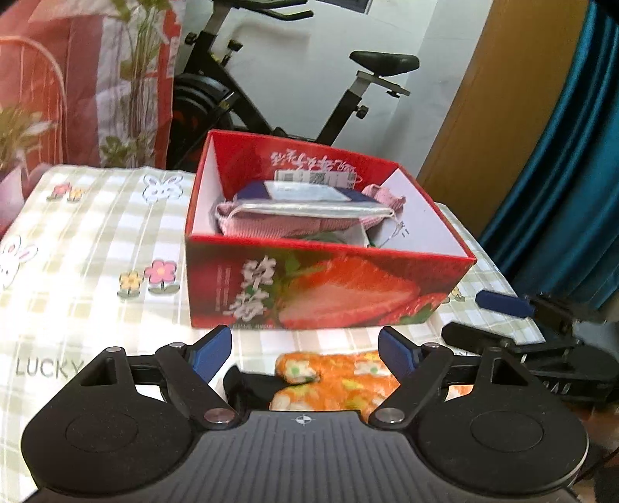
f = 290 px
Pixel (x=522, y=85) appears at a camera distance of 0.52 m.
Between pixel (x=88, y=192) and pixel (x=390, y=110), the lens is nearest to pixel (x=88, y=192).
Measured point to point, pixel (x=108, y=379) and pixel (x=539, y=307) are 0.29 m apart.
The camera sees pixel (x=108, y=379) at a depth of 0.08 m.
